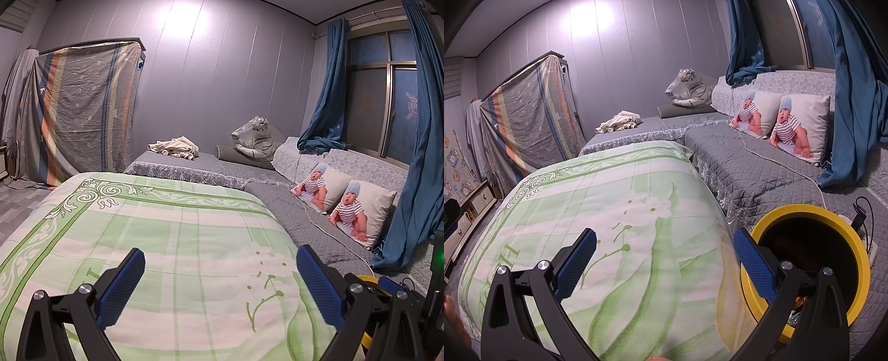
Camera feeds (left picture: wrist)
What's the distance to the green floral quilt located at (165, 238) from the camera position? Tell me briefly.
About 38.2 centimeters from the camera.
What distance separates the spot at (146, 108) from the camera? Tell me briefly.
Roughly 208.6 centimeters.
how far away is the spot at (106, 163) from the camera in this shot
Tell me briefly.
That's 168.4 centimeters.
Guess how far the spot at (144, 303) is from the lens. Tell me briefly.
It's about 21.2 centimeters away.
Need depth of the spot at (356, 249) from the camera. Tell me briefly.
Maybe 75.4 centimeters.
